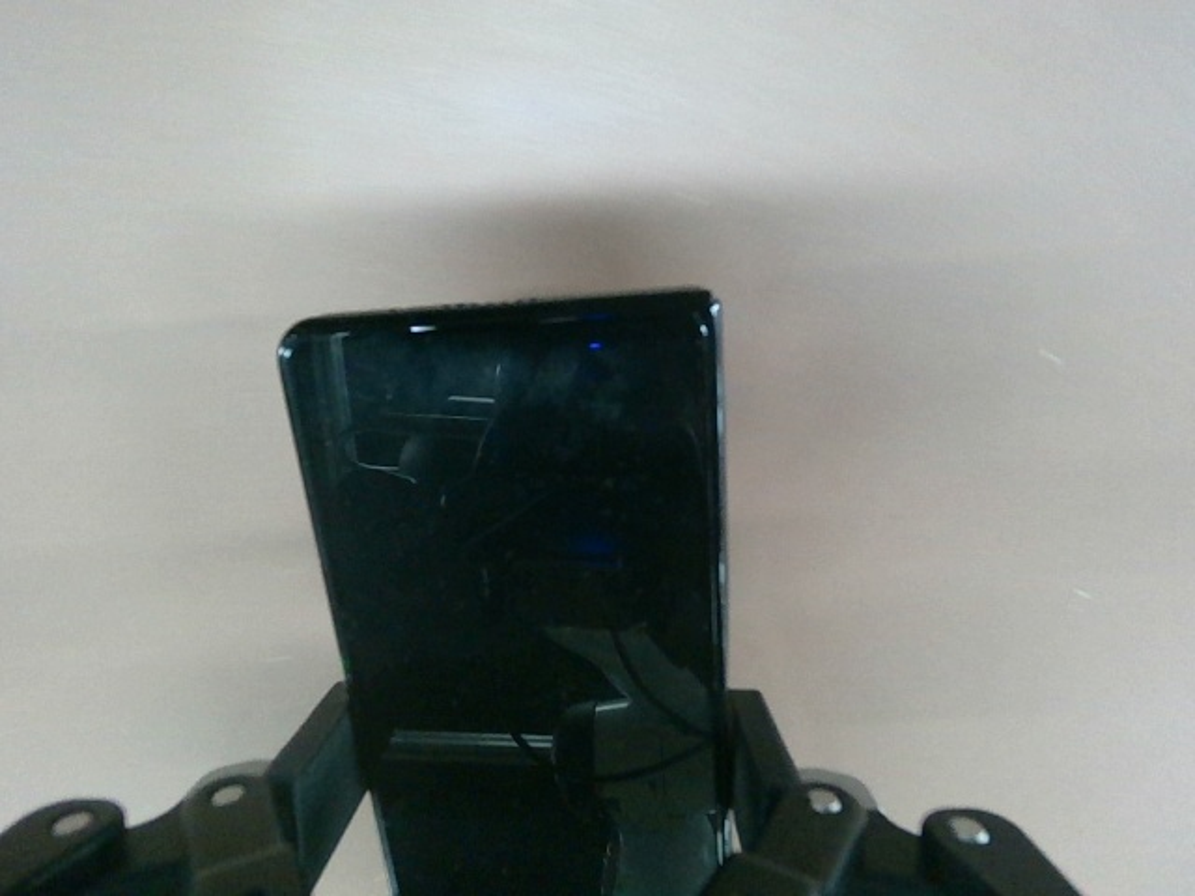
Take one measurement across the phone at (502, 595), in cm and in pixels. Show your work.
Real size ≈ 6.6 cm
Endpoints: (332, 599), (724, 591)
Size in pixels = √((724 − 332)² + (599 − 591)²) = 392 px
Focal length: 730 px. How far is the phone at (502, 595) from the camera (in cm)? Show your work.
Depth = focal length × real size ÷ size in pixels = 730 × 6.6 ÷ 392 = 12.3 cm
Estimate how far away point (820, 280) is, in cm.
20.3
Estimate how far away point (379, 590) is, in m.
0.12
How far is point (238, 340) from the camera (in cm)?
20.8
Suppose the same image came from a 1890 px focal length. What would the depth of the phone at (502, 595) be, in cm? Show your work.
Depth = focal length × real size ÷ size in pixels = 1890 × 6.6 ÷ 392 = 31.8 cm
